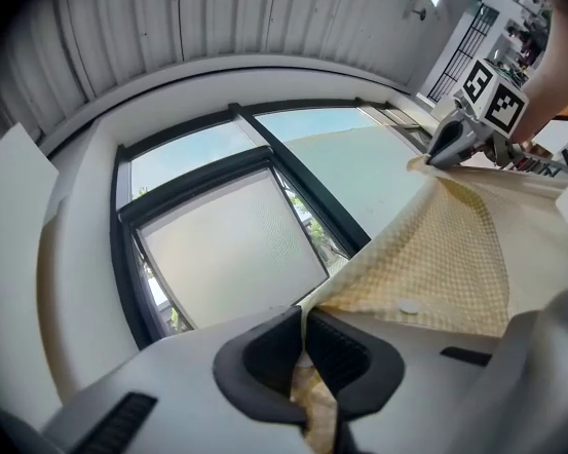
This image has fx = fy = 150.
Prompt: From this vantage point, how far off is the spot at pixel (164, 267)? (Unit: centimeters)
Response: approximately 62 centimetres

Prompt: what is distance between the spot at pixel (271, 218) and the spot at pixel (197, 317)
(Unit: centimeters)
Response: approximately 59 centimetres

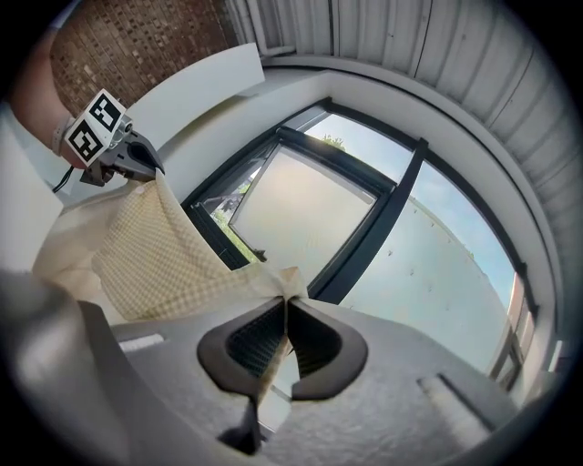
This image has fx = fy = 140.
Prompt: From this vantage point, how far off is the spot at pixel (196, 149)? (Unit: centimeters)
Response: approximately 57 centimetres

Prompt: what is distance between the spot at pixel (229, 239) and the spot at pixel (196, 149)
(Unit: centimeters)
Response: approximately 51 centimetres

